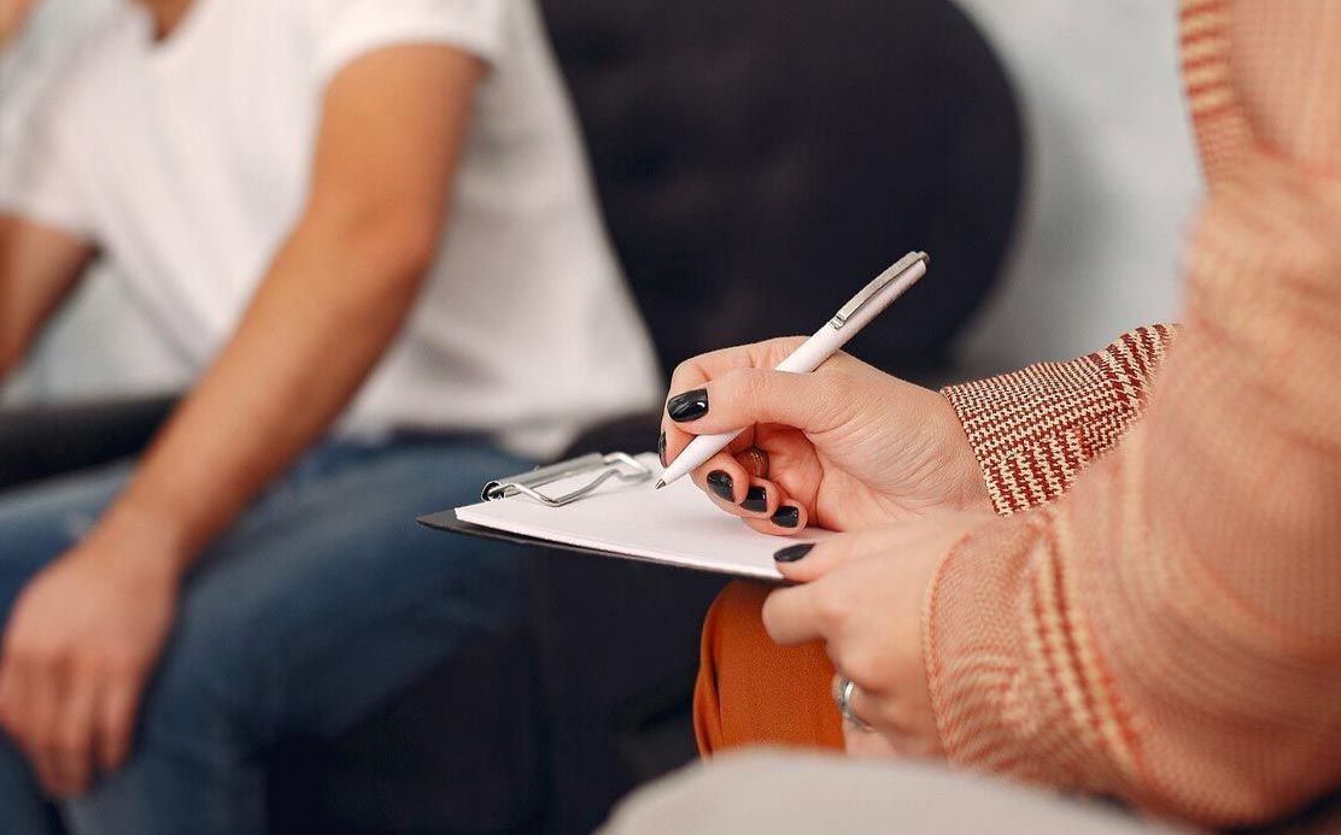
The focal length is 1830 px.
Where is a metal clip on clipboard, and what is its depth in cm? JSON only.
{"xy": [563, 470], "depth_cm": 81.7}
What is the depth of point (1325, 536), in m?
0.590
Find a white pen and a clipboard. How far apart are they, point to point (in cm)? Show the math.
White pen: pixel (814, 348), depth ≈ 78.2 cm
Clipboard: pixel (620, 516), depth ≈ 76.0 cm
Gap in the image plane ≈ 10.8 cm
Depth gap = 78.2 - 76.0 = 2.2 cm
Total distance = √(gap in the image plane² + depth gap²) = √(10.8² + 2.2²) = 11.0 cm
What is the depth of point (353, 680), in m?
1.212
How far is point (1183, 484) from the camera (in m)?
0.617
